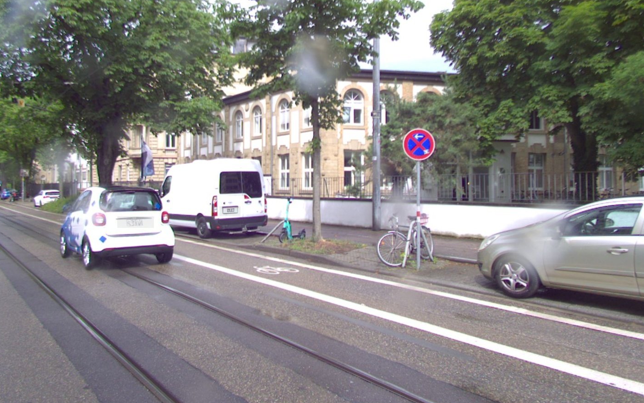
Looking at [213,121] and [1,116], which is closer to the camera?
[213,121]

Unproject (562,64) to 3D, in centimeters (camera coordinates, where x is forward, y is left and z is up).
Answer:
(1890, -959, 536)

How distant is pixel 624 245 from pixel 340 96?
6697 millimetres

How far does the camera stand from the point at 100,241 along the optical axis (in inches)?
296

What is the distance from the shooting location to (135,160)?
4905 centimetres

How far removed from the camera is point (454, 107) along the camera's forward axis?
19886 millimetres

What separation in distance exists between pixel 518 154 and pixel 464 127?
11.0 meters

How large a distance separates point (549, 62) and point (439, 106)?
4.40 metres

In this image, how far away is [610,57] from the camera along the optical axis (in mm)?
17747

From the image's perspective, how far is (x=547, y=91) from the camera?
18675mm

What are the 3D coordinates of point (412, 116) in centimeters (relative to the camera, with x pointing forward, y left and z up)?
(2096, -405, 376)

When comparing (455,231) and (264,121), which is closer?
(455,231)

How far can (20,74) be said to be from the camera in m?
24.3

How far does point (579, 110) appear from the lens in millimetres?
21592

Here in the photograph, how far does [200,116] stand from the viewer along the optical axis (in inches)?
814

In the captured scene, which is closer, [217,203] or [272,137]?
[217,203]

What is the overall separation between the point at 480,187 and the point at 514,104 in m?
9.46

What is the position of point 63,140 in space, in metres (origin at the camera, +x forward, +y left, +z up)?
(32.19, 19.11, 4.33)

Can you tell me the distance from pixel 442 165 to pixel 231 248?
37.1ft

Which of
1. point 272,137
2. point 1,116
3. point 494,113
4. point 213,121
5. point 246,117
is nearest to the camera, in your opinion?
point 494,113

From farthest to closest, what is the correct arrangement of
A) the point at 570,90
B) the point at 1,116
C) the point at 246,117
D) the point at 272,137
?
the point at 1,116
the point at 246,117
the point at 272,137
the point at 570,90

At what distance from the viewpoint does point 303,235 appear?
12834mm

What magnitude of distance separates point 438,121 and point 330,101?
9381 millimetres
